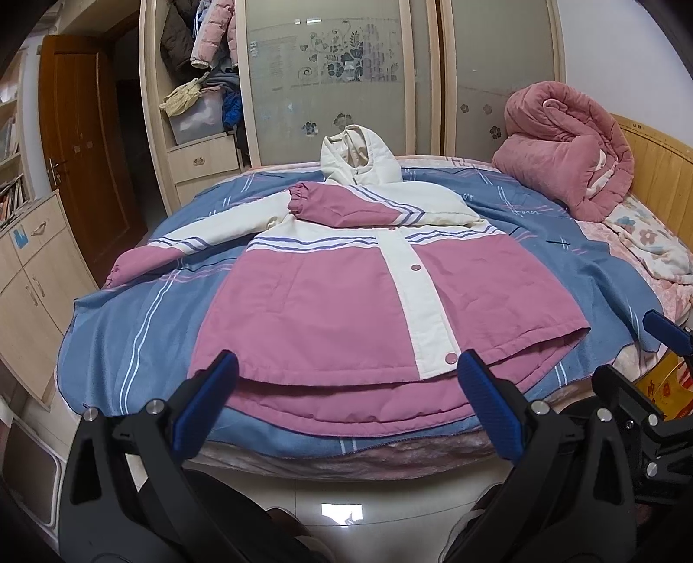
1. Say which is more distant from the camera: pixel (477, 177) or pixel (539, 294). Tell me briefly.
Pixel (477, 177) lies farther out.
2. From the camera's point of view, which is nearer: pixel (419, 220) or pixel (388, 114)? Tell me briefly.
That would be pixel (419, 220).
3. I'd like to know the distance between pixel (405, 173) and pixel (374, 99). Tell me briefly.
I'd say 52.0 centimeters.
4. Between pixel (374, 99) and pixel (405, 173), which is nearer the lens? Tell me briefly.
I'd say pixel (405, 173).
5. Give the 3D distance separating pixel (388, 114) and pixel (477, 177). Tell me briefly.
I'd say 55.2 centimeters.
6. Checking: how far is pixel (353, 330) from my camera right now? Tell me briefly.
Depth: 31.7 centimeters.
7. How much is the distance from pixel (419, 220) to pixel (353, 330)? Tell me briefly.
32.7 centimeters or so.
